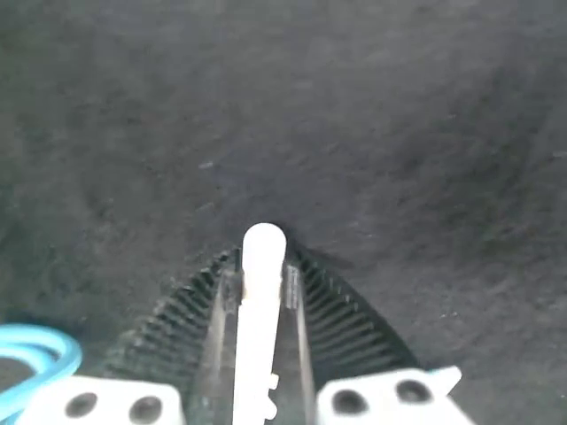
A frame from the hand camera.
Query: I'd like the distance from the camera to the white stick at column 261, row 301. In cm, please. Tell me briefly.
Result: Looks like 12.5 cm.
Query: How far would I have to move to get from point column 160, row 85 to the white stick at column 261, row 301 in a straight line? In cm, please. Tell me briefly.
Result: About 6.9 cm, straight-line.
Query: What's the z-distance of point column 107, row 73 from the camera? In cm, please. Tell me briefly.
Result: Point column 107, row 73 sits about 9.8 cm away.
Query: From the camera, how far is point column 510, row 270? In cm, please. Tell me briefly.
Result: Estimated at 12.1 cm.
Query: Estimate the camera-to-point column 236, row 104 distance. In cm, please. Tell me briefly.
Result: Around 10.0 cm.
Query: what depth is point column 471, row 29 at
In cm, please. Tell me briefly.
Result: About 8.7 cm from the camera.
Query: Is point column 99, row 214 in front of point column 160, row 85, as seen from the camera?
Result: Nope
